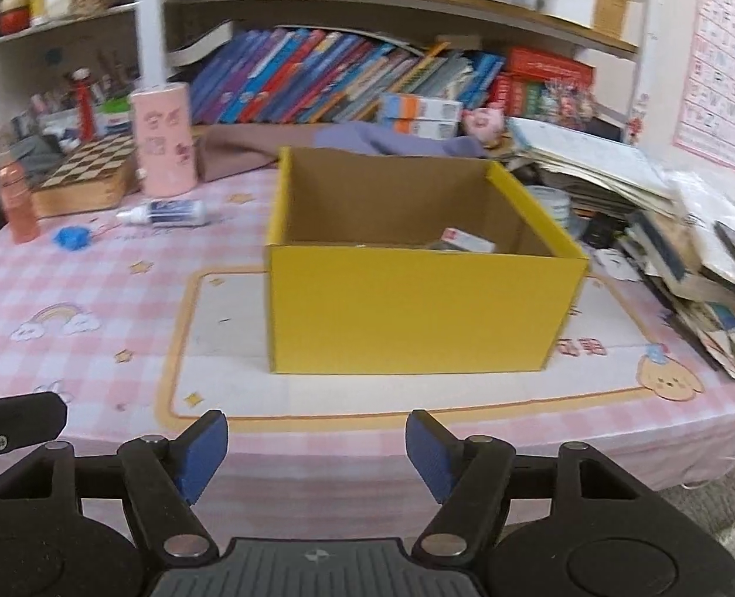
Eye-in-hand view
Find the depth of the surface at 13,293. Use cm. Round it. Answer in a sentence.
Measured from the camera, the surface at 13,293 is 38 centimetres away.
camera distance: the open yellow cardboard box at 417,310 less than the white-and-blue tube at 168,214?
Yep
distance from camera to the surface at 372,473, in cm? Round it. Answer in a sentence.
From where the picture was taken, the surface at 372,473 is about 30 centimetres away.
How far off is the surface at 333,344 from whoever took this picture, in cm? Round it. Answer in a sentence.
The camera is separated from the surface at 333,344 by 33 centimetres.
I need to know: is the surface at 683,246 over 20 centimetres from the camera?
Yep
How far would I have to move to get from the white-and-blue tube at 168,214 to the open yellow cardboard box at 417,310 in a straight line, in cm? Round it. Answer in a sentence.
A string stretched from the white-and-blue tube at 168,214 to the open yellow cardboard box at 417,310 would measure 36 centimetres.
